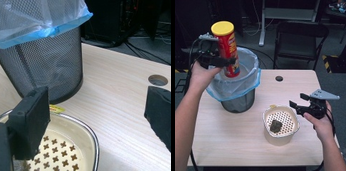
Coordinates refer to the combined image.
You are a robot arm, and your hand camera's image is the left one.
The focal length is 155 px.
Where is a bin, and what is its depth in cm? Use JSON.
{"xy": [39, 67], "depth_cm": 30.9}
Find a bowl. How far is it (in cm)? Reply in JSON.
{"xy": [68, 149], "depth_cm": 18.4}
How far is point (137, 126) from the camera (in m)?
0.316
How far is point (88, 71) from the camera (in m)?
0.479
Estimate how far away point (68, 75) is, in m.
0.363
